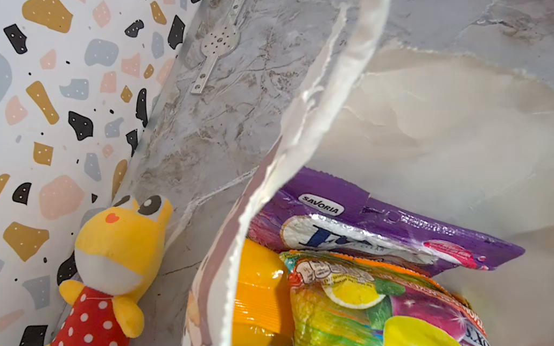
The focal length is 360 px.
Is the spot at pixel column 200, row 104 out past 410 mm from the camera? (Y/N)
Y.
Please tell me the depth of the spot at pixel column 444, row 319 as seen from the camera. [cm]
~16.0 cm.
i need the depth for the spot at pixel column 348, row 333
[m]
~0.148 m.
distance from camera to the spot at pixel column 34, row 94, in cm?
~39.4 cm.
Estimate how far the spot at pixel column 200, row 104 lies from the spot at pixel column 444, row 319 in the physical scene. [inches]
~17.2 in.
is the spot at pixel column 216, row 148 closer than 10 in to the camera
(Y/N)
N.
